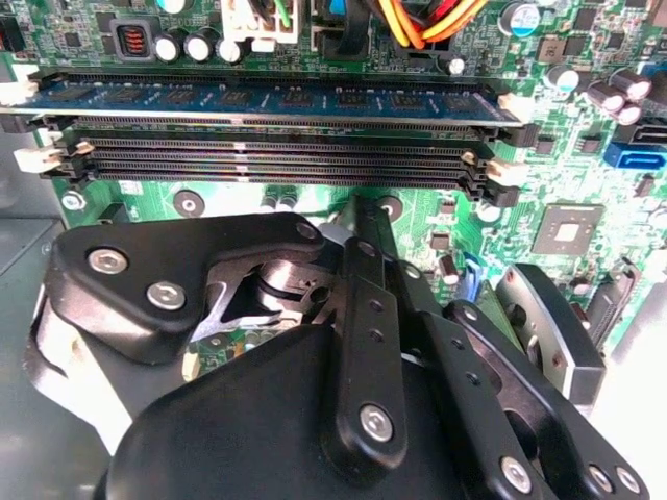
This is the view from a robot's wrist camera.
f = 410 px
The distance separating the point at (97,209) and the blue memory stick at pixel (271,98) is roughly 4 inches.
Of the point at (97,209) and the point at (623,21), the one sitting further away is the point at (97,209).
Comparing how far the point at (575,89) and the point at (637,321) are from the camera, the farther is the point at (637,321).
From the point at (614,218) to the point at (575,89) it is 2 inches.
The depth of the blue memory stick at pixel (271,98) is 4 inches.
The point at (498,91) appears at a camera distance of 5 inches.
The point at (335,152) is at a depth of 6 inches.
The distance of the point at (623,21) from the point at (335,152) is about 4 inches.
